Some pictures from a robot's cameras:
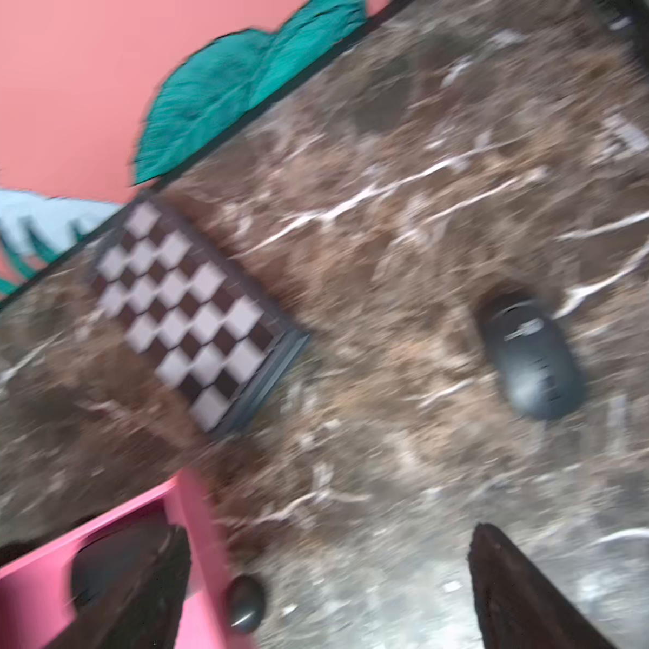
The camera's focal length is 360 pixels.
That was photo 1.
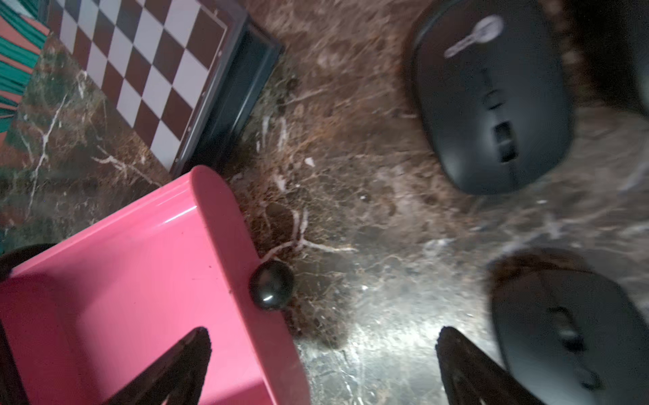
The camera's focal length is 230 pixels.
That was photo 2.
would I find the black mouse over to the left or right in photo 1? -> right
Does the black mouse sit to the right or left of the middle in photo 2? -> right
